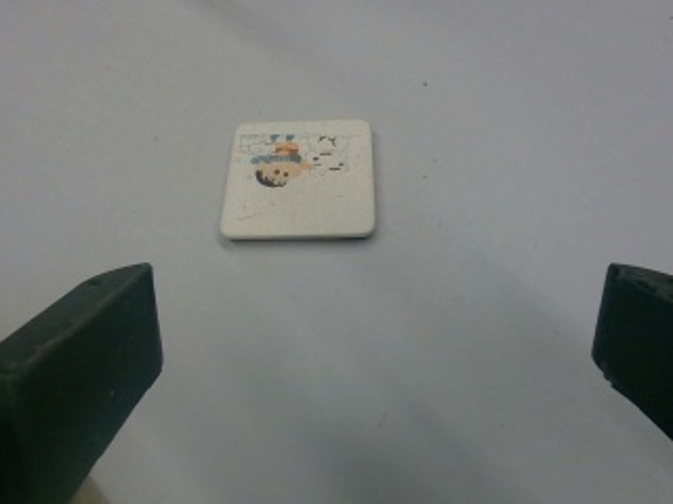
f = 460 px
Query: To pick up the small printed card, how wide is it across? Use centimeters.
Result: 5.7
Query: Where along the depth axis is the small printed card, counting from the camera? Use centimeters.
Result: 18.2
